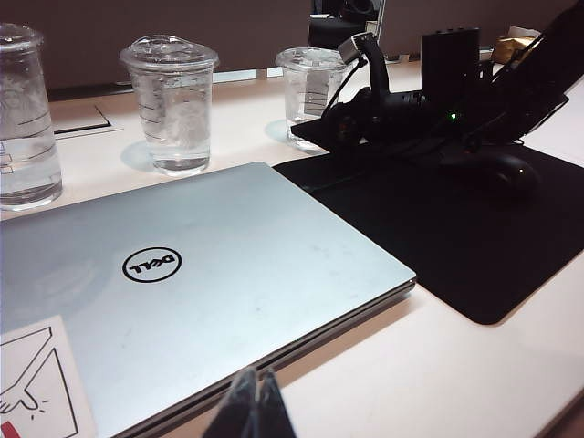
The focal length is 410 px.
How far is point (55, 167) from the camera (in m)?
0.396
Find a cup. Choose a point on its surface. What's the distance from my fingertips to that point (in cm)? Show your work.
Where the fingertips would meet: at (259, 386), depth ≈ 9.5 cm
Cup: at (169, 67), depth ≈ 39.4 cm
Ahead = object depth - fingertip depth = 39.4 - 9.5 = 29.9 cm
Right of the fingertips ≈ -11.4 cm
Down from the fingertips ≈ -18.2 cm
Total distance = √(ahead² + right² + down²) = √(29.9² + (-11.4)² + (-18.2)²) = 36.8 cm
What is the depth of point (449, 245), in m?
0.381
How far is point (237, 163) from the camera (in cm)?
50.5
